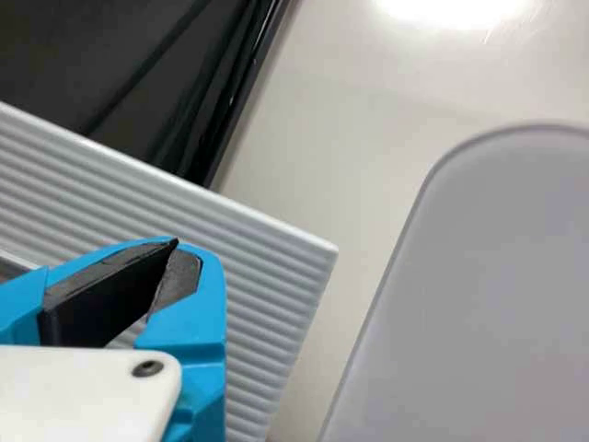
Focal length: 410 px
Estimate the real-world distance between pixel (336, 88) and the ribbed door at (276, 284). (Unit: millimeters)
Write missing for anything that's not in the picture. ~734mm
